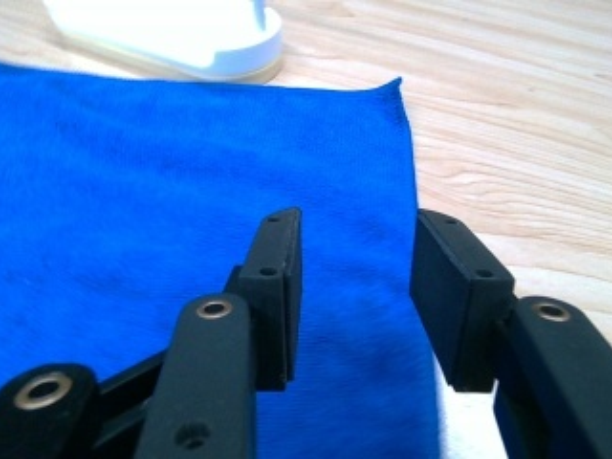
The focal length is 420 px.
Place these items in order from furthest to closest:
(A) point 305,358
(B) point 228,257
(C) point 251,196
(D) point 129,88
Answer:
(D) point 129,88 → (C) point 251,196 → (B) point 228,257 → (A) point 305,358

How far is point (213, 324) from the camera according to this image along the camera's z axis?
0.221ft

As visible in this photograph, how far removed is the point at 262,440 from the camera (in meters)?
0.13

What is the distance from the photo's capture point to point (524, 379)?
6.4 cm

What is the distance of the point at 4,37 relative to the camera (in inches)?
11.47

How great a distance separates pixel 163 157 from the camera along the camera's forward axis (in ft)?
0.69

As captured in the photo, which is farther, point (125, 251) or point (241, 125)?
point (241, 125)

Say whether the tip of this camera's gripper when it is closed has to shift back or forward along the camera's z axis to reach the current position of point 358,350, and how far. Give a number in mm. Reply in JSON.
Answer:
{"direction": "forward", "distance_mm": 32}

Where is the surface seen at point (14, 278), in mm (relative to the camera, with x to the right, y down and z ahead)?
(-113, 19, 165)

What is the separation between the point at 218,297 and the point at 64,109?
0.21 m

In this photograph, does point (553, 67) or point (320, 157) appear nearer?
point (320, 157)

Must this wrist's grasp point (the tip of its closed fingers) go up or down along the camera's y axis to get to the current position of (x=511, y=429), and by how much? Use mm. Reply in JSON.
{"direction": "down", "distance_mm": 26}

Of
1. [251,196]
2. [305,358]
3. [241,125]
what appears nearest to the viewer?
[305,358]

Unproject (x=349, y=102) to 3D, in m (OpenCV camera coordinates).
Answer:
(0.025, -0.073, 0.238)

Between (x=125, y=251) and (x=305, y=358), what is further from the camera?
(x=125, y=251)

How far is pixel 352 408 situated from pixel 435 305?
61 millimetres

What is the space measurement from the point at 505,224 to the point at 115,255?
6.58 inches

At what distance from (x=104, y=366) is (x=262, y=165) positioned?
110mm

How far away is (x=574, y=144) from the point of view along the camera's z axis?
0.22 m

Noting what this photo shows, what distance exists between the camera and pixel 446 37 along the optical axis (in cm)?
29.1

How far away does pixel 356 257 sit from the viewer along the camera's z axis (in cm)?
16.9

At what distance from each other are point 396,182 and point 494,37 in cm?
17.6

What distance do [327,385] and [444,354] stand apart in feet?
0.21

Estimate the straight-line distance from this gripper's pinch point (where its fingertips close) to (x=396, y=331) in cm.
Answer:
5.0

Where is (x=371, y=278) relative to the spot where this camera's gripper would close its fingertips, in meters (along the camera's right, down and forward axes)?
(0.012, 0.013, 0.051)

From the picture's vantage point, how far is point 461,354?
78 mm

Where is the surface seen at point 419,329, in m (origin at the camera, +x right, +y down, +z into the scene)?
(0.041, 0.036, 0.148)
